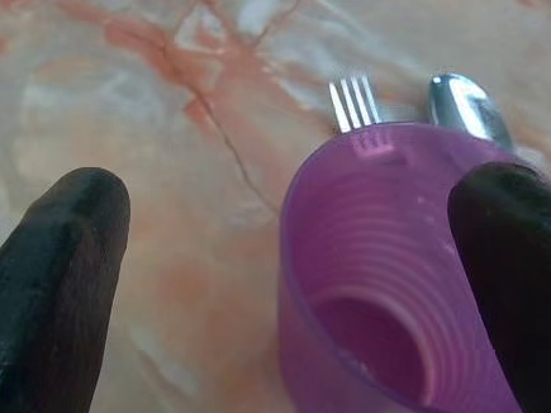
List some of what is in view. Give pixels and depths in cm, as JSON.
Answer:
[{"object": "purple cup", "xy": [392, 294], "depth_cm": 18.0}]

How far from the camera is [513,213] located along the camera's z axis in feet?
0.27

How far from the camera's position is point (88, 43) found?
261 millimetres

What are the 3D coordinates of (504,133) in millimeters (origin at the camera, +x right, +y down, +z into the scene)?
(108, -35, 243)

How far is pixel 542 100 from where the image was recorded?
0.923 ft

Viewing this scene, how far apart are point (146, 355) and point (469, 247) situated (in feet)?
0.39

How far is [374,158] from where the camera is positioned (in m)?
0.13

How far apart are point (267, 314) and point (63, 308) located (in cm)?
12.9

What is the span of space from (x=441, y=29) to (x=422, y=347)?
207 mm

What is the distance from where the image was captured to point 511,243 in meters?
0.08

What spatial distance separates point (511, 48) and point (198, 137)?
202 millimetres

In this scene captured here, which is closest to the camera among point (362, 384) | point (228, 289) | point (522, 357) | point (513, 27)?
point (522, 357)

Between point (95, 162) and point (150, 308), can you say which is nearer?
point (150, 308)

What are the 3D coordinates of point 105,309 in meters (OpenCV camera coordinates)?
(-0.029, 0.018, 0.088)

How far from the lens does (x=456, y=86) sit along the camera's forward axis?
0.793ft

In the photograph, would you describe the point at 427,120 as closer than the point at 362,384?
No

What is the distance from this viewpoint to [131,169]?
0.22 metres

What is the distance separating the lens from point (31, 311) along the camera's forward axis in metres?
0.06
